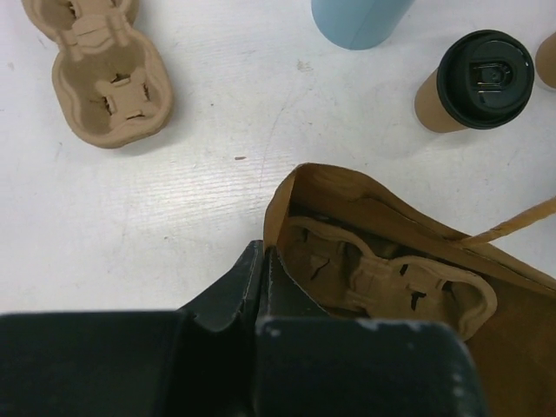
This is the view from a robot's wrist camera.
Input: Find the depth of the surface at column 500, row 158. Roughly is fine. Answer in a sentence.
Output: It's roughly 41 cm from the lens.
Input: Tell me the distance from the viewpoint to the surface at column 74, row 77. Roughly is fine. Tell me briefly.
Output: Around 33 cm.
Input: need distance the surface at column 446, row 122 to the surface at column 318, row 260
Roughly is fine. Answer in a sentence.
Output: I'd say 19 cm.
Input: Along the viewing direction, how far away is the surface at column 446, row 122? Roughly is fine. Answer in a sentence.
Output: The depth is 34 cm.
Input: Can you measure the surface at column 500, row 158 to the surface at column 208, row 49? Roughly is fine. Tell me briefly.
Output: Around 37 cm, point to point.
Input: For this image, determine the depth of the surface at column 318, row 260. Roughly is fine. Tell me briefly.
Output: Estimated at 33 cm.
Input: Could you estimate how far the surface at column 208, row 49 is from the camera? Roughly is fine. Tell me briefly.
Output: Close to 39 cm.
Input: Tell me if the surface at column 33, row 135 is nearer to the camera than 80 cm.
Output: yes
